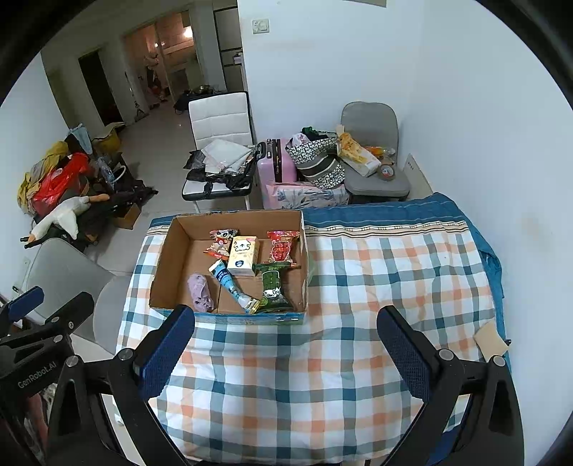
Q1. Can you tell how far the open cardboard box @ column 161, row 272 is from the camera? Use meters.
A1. 0.461 meters.

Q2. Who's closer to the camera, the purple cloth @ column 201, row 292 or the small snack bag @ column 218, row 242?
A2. The purple cloth.

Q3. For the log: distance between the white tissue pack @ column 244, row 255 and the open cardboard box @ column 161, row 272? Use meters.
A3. 0.208 meters.

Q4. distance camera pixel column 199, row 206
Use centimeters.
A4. 170.3 centimeters.

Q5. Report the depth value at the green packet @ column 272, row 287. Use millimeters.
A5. 478 millimeters.

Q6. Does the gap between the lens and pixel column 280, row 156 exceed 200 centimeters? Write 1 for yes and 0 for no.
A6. 0

